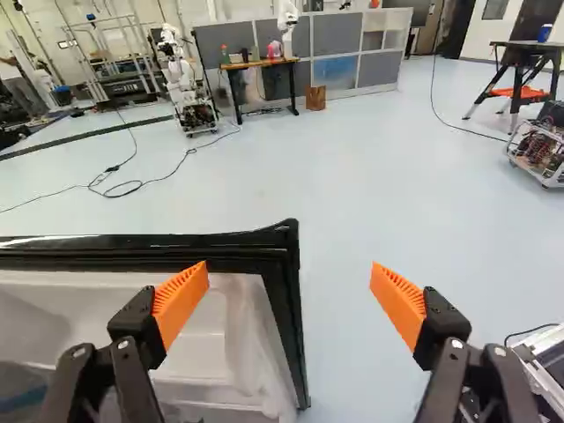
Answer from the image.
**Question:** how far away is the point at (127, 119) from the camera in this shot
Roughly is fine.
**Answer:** 4.0 m from the camera.

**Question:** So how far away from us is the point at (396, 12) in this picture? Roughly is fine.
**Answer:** It's about 3.2 m away.

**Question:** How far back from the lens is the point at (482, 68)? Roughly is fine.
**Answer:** Looks like 5.4 m.

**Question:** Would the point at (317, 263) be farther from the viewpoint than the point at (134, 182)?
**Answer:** No.

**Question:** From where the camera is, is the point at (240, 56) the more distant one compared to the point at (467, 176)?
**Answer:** Yes.

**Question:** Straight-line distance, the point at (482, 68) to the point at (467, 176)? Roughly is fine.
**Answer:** Around 6.4 m.

